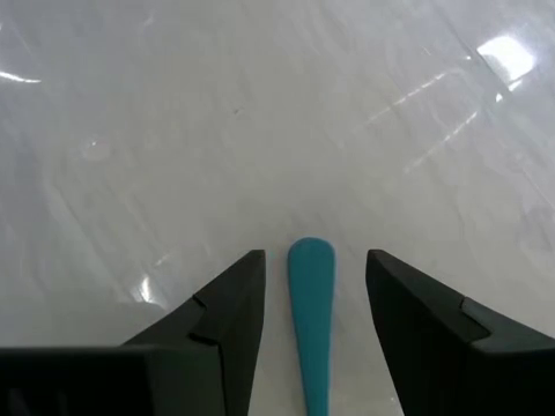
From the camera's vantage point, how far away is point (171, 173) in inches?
5.56

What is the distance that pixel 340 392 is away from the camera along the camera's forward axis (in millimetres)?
133

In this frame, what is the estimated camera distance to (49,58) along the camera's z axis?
144mm

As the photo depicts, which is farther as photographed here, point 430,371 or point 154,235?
point 154,235

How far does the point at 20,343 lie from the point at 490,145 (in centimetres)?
19.4

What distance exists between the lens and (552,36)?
0.176 m

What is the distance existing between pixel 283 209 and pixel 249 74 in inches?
2.26

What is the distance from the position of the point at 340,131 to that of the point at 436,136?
42 millimetres

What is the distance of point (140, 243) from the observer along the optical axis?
135mm

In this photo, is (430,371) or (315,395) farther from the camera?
(315,395)

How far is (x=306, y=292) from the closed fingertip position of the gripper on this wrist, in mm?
31

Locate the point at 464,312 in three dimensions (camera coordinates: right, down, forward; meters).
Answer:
(0.035, 0.020, 0.069)

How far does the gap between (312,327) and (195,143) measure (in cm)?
8.1

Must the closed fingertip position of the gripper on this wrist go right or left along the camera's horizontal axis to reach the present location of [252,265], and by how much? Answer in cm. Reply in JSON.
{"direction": "left", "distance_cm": 2.0}

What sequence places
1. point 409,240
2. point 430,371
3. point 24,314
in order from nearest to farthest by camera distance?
point 430,371 → point 24,314 → point 409,240

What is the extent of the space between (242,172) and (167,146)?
3.0 centimetres

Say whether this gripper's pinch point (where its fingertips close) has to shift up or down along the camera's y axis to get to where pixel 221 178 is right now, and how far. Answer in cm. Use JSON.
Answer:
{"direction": "up", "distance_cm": 2.9}

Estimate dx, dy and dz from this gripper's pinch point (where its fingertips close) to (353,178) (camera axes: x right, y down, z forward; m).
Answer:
(0.016, -0.030, 0.040)

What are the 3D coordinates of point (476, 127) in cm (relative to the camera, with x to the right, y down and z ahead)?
(8.7, -3.5, 16.1)

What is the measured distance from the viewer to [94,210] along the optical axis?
0.135 m

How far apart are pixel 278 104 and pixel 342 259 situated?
0.218 feet

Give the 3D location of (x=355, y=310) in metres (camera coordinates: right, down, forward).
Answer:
(0.029, 0.038, 0.139)

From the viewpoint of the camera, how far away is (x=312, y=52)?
0.158 metres

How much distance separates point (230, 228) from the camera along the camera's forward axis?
14.0cm

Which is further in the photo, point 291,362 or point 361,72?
point 361,72

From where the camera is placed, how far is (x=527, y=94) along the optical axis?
0.168 meters

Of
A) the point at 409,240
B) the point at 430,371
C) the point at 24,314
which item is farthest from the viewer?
the point at 409,240
